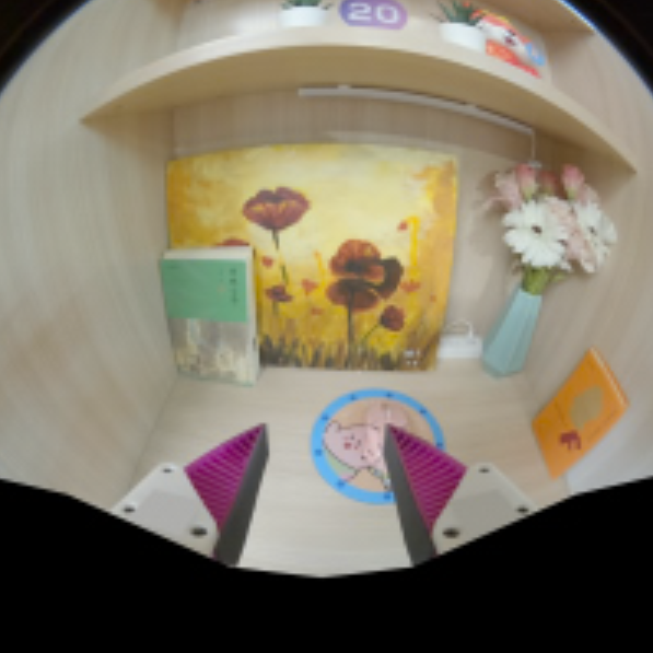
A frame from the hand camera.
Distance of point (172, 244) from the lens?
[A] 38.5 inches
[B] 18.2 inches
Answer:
B
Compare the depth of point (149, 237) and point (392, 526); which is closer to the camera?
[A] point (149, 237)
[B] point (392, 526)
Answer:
B
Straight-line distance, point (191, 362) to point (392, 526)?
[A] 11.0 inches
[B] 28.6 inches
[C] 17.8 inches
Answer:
C
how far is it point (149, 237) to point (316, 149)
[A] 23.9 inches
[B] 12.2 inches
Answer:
B
